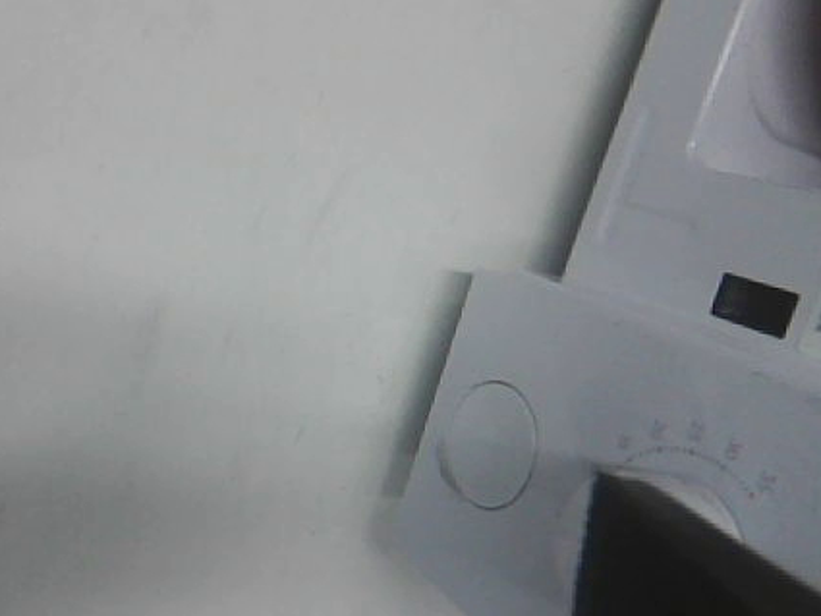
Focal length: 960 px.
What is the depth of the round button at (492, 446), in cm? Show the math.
Actual size ≈ 3.6 cm
Opposite edges: (463, 497), (521, 396)
Apparent size = √((521 - 463)² + (497 - 396)²) = 116 px
Distance from the camera = focal length × actual size / apparent size = 960 × 3.6 / 116 = 29.8 cm
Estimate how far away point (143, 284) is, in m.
0.264
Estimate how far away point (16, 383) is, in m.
0.256
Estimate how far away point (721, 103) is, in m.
0.252
